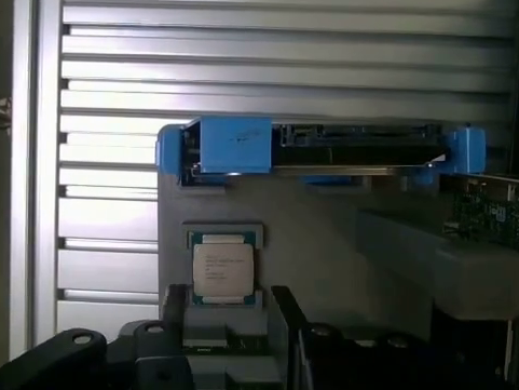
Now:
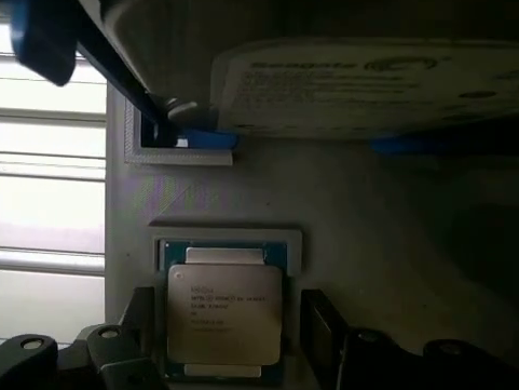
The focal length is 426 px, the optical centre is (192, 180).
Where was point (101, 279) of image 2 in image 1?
[156, 255]
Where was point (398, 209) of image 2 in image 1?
[316, 212]
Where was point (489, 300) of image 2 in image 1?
[366, 260]
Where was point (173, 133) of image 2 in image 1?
[195, 176]
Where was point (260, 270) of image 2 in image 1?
[241, 246]
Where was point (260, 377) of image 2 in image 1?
[243, 302]
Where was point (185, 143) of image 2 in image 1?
[200, 179]
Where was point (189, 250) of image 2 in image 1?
[204, 236]
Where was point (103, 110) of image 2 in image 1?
[154, 162]
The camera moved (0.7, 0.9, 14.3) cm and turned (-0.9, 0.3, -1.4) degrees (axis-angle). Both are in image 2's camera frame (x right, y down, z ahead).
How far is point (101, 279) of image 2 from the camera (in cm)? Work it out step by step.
Match in image 1: (156, 255)
Lens distortion: small
With the camera's turn undone = (156, 255) rotated by (0.9, -0.3, 1.4) degrees = (152, 247)
Parallax in x = 152 - 101 = 51 px
Pixels from centre = 152 - 192 = -40 px
Depth = (focal length * move right - pixels from centre * move ahead) / parallax = (426 * 0.7 - (-40) * 14.3) / 51 = (298.2 - (-572)) / 51 = 870.2 / 51 = 17.1 cm
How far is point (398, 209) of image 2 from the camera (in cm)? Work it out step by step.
Match in image 1: (316, 212)
Lens distortion: small
With the camera's turn undone = (316, 212) rotated by (0.9, -0.3, 1.4) degrees = (313, 208)
Parallax in x = 313 - 398 = -85 px
Pixels from centre = 313 - 192 = 121 px
Depth = (focal length * move right - pixels from centre * move ahead) / parallax = (426 * 0.7 - 121 * 14.3) / (-85) = (298.2 - 1730.3) / (-85) = -1432.1 / (-85) = 16.8 cm
